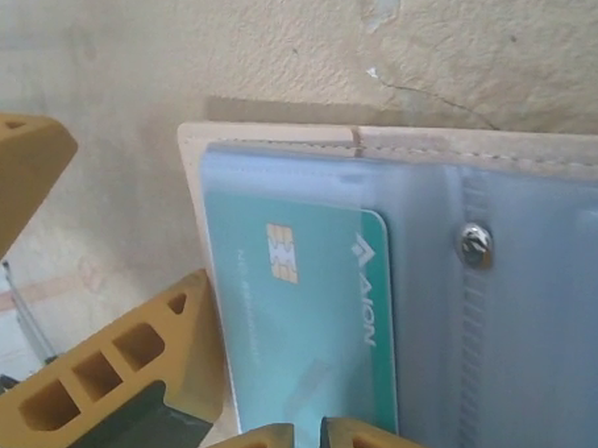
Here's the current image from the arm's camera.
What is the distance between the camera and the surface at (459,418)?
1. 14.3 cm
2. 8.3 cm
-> 2
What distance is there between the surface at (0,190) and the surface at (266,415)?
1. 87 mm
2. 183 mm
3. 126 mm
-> 3
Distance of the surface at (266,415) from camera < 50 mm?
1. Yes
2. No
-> 2
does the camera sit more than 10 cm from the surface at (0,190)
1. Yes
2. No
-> 1
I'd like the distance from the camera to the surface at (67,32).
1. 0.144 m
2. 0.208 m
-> 2
